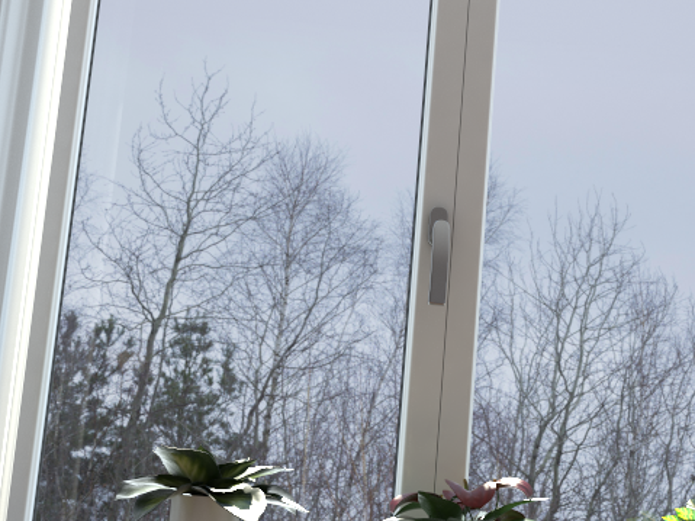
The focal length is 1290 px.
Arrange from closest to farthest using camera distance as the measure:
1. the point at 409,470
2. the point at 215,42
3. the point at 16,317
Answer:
the point at 16,317 < the point at 409,470 < the point at 215,42

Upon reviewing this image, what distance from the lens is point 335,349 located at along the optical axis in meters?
2.25

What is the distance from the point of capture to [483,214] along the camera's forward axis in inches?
89.9

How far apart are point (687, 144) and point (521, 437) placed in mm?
633

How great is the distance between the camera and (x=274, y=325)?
2256 millimetres

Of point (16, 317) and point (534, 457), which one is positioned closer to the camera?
point (16, 317)

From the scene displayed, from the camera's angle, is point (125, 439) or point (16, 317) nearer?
point (16, 317)

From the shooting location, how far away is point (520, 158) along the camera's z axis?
234 cm

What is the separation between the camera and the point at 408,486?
2167 mm

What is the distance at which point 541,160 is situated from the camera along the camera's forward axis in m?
2.35

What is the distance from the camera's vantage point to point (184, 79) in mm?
2341

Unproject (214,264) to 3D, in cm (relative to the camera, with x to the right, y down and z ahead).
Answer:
(-23, 1, 227)

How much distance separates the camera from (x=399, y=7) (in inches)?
94.2

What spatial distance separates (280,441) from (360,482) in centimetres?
15

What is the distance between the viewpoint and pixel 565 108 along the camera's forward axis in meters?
2.37

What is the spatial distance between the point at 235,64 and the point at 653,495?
107 cm

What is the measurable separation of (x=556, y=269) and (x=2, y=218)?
961mm

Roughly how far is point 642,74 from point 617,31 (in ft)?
0.31

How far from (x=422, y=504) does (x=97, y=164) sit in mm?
836

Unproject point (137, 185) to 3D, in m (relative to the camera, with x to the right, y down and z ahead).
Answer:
(-0.37, -0.13, 2.29)

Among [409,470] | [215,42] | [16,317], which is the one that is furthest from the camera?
[215,42]

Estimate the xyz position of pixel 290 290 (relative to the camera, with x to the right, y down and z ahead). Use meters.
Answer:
(-0.10, 0.05, 2.27)

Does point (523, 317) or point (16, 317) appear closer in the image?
point (16, 317)
